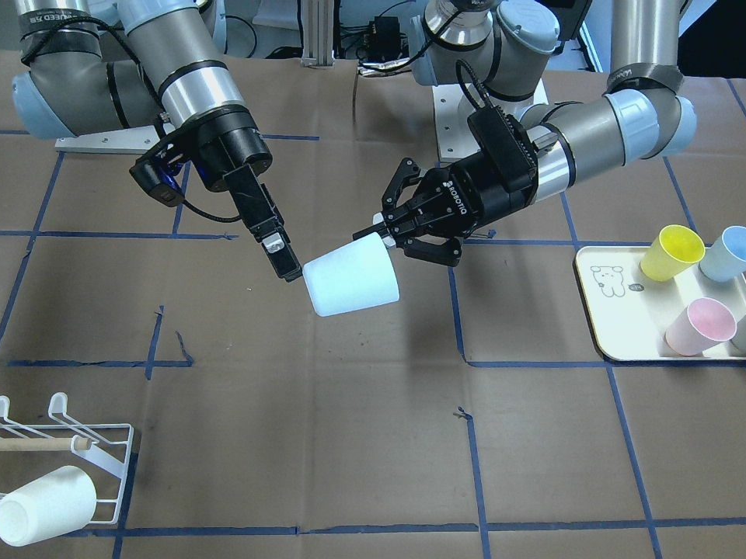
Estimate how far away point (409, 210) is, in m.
0.56
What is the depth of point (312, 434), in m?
0.80
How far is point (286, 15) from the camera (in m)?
2.30
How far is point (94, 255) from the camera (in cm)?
93.4
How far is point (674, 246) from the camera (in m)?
0.94
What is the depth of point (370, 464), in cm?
77.8
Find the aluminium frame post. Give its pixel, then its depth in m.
(317, 15), 1.090 m
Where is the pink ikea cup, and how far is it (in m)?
(705, 324), 0.877 m
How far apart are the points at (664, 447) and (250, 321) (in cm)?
66.6
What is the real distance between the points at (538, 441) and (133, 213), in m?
0.79
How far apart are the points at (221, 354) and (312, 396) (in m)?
0.16
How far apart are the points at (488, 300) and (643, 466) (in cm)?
33.8
